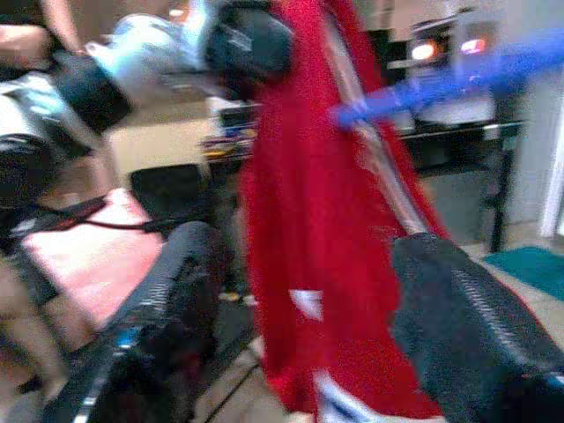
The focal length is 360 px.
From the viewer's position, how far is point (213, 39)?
0.25m

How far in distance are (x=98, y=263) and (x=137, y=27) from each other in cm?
68.9

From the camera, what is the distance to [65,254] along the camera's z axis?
812 millimetres

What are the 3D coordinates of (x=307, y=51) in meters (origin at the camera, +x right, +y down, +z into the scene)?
(0.014, -0.084, 0.192)

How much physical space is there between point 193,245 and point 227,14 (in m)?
0.21

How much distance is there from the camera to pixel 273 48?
206 mm

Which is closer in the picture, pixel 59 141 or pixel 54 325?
pixel 59 141

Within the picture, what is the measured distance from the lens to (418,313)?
0.264 ft

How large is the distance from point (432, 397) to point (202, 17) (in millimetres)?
264

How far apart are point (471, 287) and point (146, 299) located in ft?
0.21

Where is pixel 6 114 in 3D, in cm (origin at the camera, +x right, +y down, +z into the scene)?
(-20.6, -6.8, 26.4)

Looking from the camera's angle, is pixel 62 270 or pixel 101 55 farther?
pixel 62 270

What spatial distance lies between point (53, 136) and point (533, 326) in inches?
12.69

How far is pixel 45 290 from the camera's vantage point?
824 millimetres

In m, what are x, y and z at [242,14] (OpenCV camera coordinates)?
(-0.025, -0.126, 0.232)

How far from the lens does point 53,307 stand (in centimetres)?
85.4

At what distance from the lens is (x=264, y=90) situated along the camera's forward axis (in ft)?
0.76

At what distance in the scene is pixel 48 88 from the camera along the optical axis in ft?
0.92

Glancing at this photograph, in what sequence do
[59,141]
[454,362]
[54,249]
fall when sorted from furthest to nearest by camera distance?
[54,249], [59,141], [454,362]

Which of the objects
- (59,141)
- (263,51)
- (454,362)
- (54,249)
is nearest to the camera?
(454,362)

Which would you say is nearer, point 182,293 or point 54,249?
point 182,293

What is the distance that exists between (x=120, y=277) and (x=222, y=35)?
2.431 ft

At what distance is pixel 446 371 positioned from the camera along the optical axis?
69 millimetres
